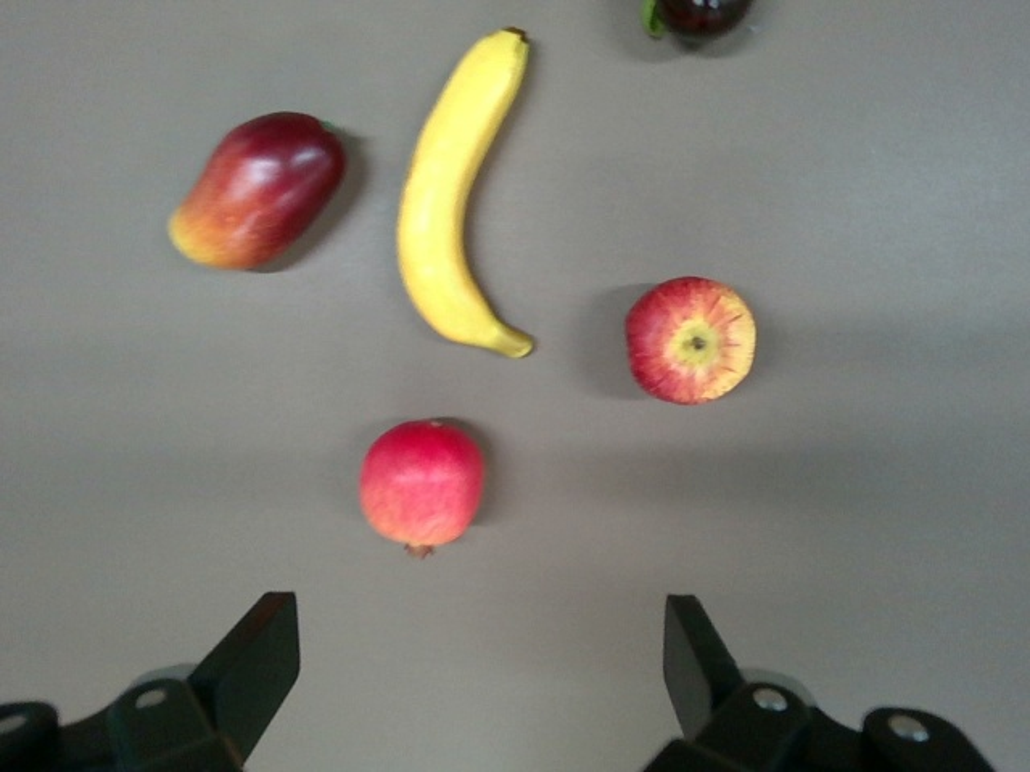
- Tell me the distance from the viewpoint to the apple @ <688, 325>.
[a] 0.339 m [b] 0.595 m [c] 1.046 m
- a
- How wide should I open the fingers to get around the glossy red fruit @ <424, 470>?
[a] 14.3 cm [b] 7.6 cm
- b
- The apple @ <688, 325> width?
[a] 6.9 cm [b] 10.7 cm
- a
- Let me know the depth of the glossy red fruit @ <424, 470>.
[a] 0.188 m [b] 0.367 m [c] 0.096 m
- b
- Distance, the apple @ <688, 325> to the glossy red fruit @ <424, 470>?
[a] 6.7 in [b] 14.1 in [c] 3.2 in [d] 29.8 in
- a
